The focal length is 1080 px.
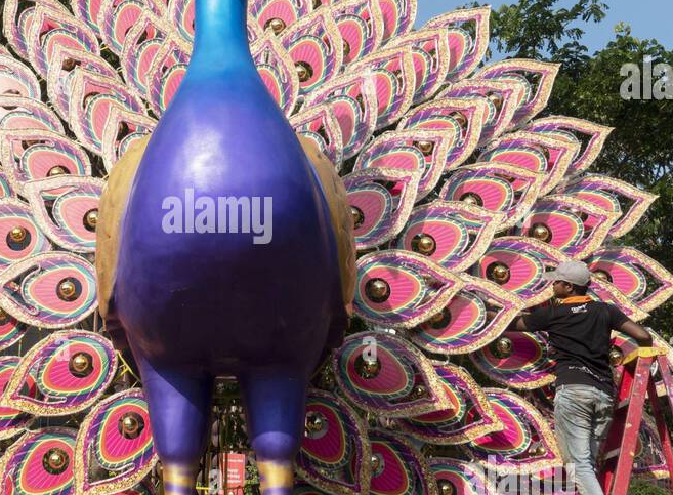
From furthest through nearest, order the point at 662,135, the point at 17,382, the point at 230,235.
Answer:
1. the point at 662,135
2. the point at 17,382
3. the point at 230,235

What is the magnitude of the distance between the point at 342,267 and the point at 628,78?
34.8 feet

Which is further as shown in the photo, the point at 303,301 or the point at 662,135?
the point at 662,135

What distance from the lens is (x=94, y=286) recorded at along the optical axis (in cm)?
681

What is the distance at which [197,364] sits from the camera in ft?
16.5

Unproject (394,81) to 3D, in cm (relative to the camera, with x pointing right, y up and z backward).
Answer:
(42, 123, -809)

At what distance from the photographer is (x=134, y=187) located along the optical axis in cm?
502

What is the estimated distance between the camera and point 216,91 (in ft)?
16.6

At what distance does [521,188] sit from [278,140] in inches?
127

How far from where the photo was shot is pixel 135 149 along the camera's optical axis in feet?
18.6

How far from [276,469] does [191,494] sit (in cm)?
43

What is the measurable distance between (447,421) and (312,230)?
2380 millimetres

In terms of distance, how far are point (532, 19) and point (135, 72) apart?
10.00 meters

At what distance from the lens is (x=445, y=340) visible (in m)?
7.08

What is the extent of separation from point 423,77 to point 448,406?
2750 mm

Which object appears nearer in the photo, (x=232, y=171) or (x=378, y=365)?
(x=232, y=171)

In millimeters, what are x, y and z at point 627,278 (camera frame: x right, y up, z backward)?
(2017, -217, -7792)

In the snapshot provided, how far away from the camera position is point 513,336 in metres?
7.39

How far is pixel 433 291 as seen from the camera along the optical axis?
23.2 feet

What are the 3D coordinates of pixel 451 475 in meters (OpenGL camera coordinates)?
(0.71, -1.42, -6.81)

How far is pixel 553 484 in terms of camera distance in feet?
22.6

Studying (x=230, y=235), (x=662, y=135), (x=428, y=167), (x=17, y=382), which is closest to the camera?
(x=230, y=235)
